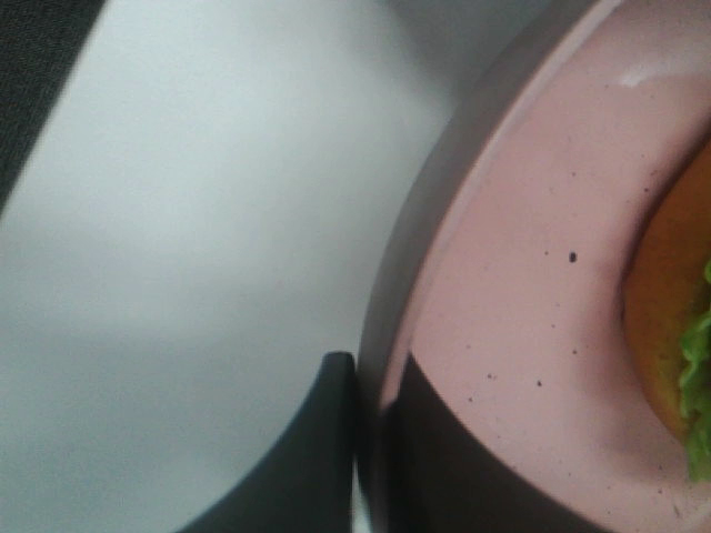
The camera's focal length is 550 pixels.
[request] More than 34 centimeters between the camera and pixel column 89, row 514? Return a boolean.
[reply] false
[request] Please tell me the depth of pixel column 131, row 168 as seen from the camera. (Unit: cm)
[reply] It's 17.6 centimeters away.
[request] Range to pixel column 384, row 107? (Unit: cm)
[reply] Roughly 21.4 centimeters.
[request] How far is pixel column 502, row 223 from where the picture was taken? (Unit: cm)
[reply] About 12.9 centimeters from the camera.
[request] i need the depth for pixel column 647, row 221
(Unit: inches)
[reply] I'd estimate 5.8 inches.
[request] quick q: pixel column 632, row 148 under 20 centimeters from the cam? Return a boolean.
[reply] true
